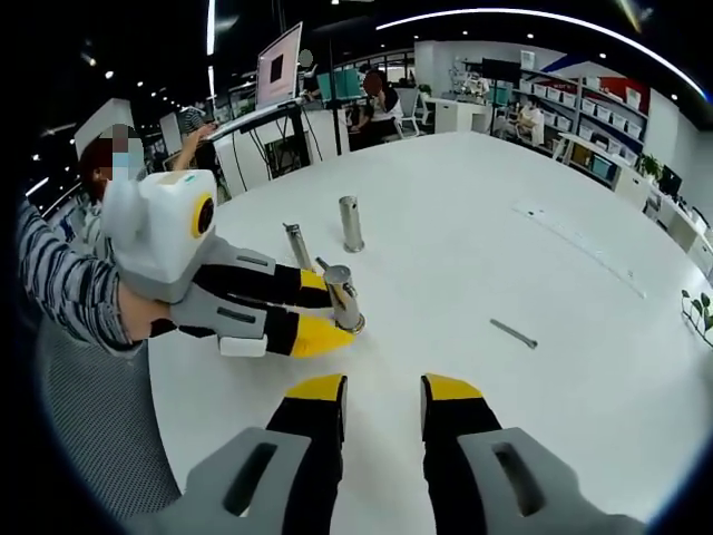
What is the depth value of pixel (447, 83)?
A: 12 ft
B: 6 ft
A: 12 ft
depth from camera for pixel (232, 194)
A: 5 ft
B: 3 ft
A: 5 ft
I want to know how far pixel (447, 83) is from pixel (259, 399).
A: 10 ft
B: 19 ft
B: 19 ft
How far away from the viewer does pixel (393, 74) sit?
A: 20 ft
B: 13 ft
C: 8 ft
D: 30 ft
B: 13 ft
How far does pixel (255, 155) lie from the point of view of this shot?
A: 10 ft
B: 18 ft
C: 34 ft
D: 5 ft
D: 5 ft
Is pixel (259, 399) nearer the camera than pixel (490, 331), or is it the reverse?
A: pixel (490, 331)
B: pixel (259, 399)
B: pixel (259, 399)
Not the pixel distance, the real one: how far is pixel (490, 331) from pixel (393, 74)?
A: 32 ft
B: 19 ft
B: 19 ft
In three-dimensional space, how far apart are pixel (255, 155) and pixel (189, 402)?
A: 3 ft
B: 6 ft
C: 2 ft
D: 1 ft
B: 6 ft
